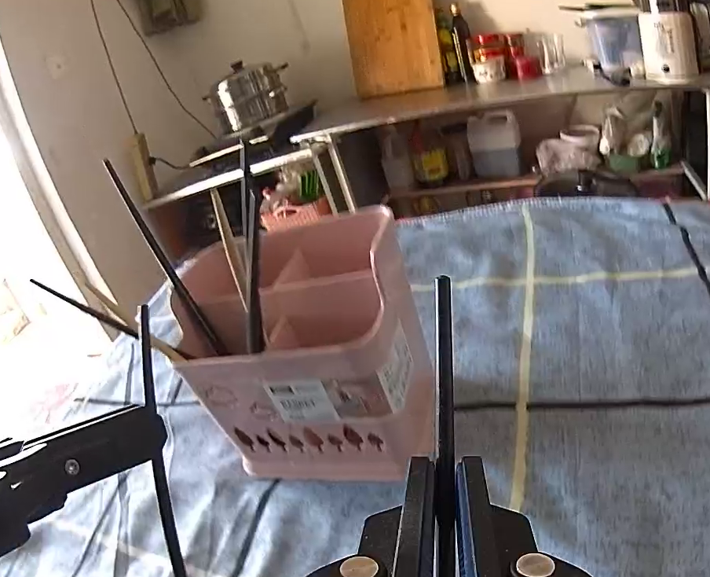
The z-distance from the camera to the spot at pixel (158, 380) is 49.0 centimeters.
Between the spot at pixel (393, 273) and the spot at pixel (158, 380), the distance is 33.7 centimeters.
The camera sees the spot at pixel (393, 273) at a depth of 27.3 centimeters.
